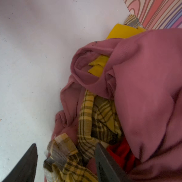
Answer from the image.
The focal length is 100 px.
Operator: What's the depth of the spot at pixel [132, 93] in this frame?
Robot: 5.7 inches
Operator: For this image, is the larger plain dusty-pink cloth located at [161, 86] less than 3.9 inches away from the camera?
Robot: Nope
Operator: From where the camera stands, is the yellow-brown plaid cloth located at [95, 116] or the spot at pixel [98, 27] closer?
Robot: The yellow-brown plaid cloth located at [95, 116]
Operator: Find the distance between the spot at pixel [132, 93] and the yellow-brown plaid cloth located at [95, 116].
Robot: 2.5 inches
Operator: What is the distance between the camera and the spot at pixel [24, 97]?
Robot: 6.6 inches
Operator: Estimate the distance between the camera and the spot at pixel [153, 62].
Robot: 6.1 inches
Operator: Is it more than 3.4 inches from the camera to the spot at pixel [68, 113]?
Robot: Yep
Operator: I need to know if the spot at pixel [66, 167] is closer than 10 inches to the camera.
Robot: Yep
